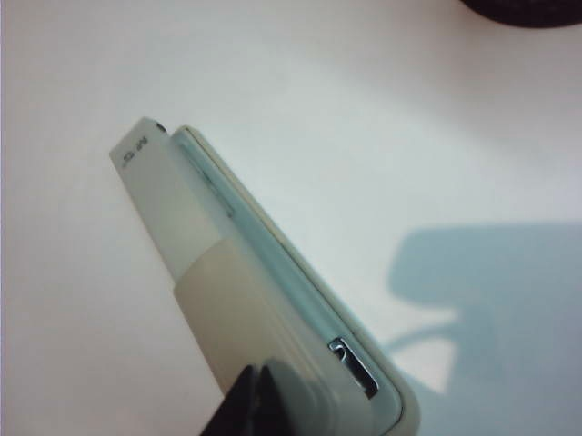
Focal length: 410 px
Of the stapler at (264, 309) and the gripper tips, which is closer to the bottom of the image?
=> the gripper tips
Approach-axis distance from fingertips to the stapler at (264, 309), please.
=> 1.9 cm
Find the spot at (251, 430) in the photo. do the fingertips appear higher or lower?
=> higher
